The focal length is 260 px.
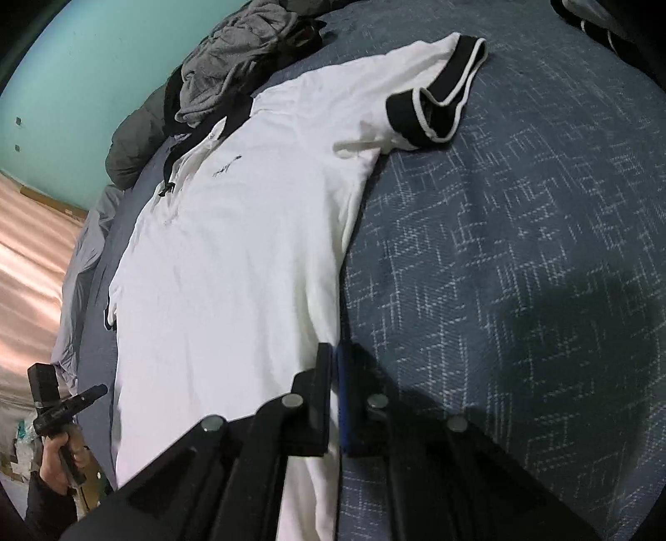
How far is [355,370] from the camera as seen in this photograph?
9.2 cm

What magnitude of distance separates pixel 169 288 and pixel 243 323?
142mm

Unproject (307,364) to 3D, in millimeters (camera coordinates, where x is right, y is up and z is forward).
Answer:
(-11, -37, 114)

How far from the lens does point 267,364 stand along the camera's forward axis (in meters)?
0.121

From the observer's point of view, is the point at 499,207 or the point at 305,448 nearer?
the point at 305,448

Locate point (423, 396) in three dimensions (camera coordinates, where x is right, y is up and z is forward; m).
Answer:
(0.034, -0.042, 0.085)

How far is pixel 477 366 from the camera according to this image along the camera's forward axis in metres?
0.078

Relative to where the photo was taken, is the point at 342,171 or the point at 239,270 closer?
the point at 342,171

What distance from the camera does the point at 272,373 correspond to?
11.8cm

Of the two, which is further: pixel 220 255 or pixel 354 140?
pixel 220 255

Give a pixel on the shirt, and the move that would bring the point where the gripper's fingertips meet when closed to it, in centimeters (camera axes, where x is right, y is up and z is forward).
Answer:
[233,250], offset (-7.1, 6.1, 4.1)

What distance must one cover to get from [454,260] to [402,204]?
0.131 feet

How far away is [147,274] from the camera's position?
0.281 meters

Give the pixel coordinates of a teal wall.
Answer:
(83, 83)

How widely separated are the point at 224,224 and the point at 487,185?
18.5 centimetres

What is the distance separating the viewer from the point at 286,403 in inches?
2.92

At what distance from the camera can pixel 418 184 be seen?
116 millimetres

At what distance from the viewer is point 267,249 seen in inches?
5.84
